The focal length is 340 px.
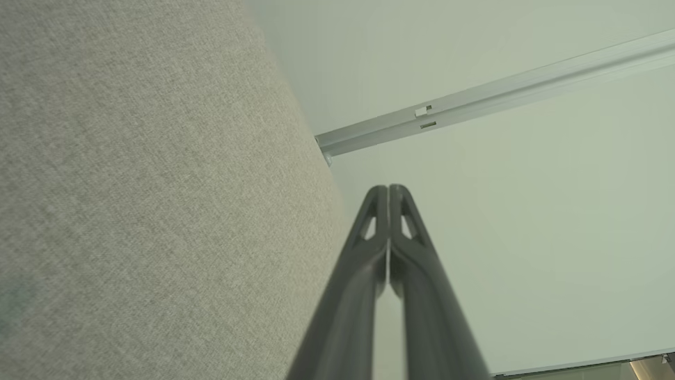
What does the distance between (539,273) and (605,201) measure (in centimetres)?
25.9

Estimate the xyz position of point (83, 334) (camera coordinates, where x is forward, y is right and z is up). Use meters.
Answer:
(0.150, -0.105, -0.060)

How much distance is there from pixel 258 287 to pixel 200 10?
0.700ft

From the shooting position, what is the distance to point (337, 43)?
2.144 feet

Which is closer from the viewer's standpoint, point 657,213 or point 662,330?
point 657,213

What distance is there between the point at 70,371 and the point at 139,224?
67mm

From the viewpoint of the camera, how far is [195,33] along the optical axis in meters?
0.253

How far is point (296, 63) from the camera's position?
2.268ft

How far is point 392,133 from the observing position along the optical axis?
0.733 meters

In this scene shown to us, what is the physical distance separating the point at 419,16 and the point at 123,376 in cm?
64.3

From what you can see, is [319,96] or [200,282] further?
[319,96]

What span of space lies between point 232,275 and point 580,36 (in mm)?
678

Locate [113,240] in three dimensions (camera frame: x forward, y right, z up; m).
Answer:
(0.168, -0.104, -0.023)

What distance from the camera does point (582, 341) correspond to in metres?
0.941

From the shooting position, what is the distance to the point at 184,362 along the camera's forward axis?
7.38 inches

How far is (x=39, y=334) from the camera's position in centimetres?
13.7

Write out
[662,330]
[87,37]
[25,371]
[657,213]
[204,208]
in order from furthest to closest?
[662,330]
[657,213]
[204,208]
[87,37]
[25,371]

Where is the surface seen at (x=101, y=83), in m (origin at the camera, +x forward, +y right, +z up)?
(0.178, -0.118, 0.054)

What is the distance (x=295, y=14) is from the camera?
2.101ft

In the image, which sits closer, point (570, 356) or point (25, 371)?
point (25, 371)

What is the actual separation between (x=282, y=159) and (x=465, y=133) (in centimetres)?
50.1

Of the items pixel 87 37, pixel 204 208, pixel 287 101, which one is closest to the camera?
pixel 87 37

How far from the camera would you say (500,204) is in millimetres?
766
